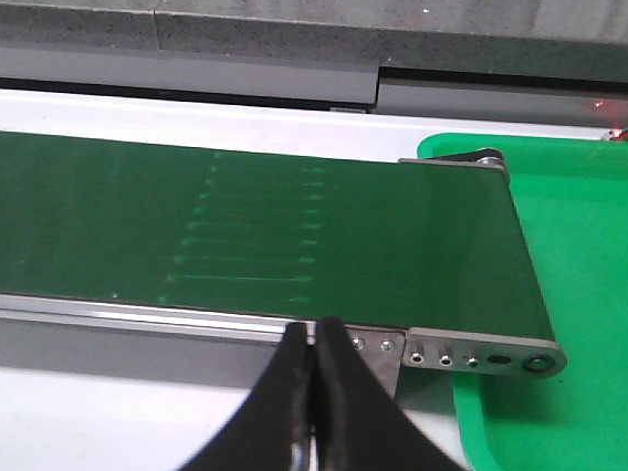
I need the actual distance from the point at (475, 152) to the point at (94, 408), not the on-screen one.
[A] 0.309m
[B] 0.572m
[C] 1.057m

[A] 0.309m

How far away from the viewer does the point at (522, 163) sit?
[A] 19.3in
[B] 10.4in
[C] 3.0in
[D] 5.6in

[A] 19.3in

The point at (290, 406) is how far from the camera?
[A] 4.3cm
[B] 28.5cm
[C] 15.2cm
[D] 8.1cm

[D] 8.1cm

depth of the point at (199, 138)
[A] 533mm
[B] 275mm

[A] 533mm

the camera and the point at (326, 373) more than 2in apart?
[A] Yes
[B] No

[A] Yes

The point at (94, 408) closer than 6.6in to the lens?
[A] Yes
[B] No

[B] No

